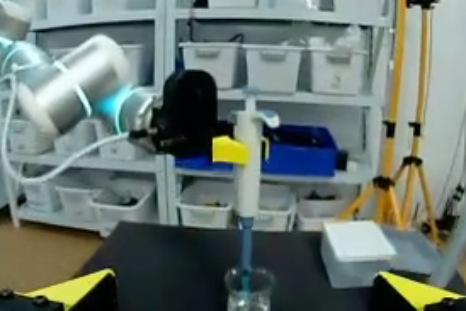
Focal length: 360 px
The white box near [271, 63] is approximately 0.25 m in width.
